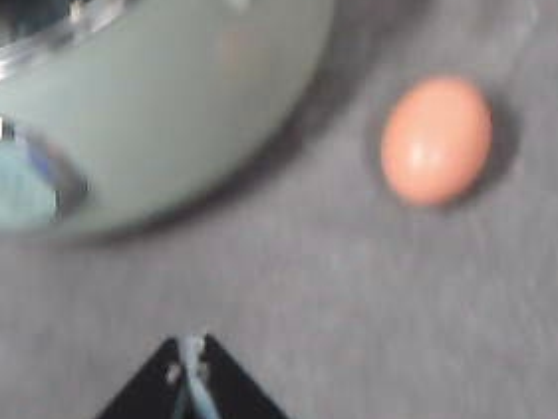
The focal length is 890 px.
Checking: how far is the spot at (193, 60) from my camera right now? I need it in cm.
35.0 cm.
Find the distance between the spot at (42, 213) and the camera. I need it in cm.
37.4 cm.
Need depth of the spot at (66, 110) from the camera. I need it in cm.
33.6 cm.
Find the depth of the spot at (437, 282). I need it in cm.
37.6 cm.
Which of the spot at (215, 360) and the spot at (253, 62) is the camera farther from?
The spot at (253, 62).
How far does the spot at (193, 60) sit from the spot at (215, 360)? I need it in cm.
24.5 cm.
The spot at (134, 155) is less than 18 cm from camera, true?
Nope.
